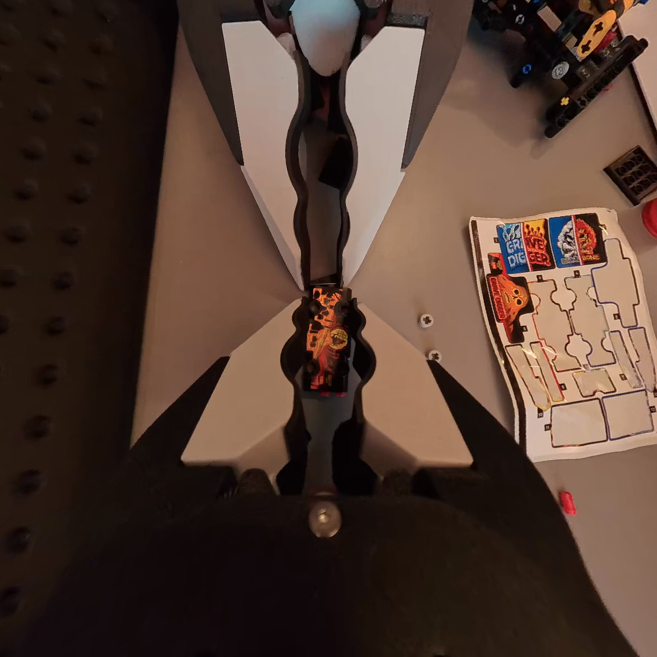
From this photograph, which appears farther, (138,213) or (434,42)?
(138,213)

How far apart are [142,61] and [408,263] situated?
18.9 centimetres

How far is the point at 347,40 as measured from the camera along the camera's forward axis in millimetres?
102

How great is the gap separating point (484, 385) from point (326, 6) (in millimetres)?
179

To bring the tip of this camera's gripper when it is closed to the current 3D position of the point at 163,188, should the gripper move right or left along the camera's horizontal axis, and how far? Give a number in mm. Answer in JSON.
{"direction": "left", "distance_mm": 96}

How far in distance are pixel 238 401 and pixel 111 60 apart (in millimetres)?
200

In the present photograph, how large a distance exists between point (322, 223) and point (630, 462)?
22.2 centimetres

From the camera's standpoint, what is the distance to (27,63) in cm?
14.2

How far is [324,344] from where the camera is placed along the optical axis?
0.469 ft

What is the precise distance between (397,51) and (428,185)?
91 millimetres

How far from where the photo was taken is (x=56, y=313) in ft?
0.410

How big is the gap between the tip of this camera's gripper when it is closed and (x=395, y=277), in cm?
4.3

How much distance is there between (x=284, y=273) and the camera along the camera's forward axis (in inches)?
6.21

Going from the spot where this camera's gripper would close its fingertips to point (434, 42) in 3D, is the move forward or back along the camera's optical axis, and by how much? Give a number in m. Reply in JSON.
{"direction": "back", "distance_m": 0.062}

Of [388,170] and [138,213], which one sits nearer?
[388,170]

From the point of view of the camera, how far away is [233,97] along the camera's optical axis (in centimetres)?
10.0

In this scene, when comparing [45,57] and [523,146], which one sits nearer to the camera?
[45,57]

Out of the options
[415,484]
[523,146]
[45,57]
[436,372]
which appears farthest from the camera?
[523,146]

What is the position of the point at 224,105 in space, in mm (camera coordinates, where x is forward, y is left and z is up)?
(101, 38, 82)

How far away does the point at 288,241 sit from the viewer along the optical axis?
0.129 m

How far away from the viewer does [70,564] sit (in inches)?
4.42

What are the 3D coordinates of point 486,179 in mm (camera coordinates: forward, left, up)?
(178, -102, 96)

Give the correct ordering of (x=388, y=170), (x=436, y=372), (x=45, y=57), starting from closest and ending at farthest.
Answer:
1. (x=436, y=372)
2. (x=388, y=170)
3. (x=45, y=57)

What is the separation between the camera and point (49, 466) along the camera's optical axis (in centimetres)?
11.5

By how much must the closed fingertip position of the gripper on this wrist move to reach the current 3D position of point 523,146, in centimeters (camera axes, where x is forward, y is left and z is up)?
(3.2, -13.0, 10.7)

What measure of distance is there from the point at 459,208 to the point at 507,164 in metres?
0.049

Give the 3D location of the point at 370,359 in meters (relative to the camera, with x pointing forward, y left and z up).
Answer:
(0.095, -0.015, -0.011)
